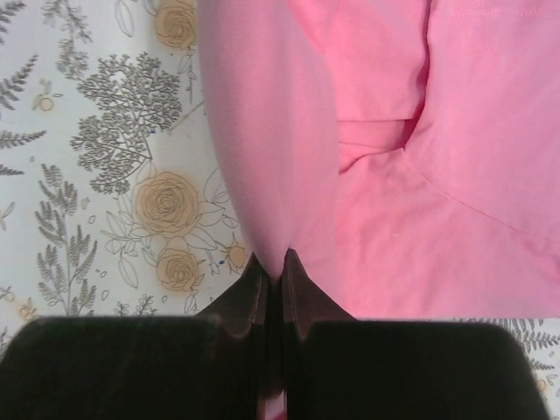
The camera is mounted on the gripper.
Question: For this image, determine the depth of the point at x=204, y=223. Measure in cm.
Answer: I'd estimate 21.2 centimetres.

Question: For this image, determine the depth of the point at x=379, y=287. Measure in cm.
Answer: I'd estimate 20.8 centimetres.

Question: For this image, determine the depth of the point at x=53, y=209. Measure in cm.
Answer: I'd estimate 20.6 centimetres.

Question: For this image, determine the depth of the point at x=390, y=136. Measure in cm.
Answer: I'd estimate 20.3 centimetres.

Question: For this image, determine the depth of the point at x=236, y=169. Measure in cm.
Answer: I'd estimate 13.9 centimetres.

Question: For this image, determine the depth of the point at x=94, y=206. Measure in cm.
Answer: I'd estimate 20.7 centimetres.

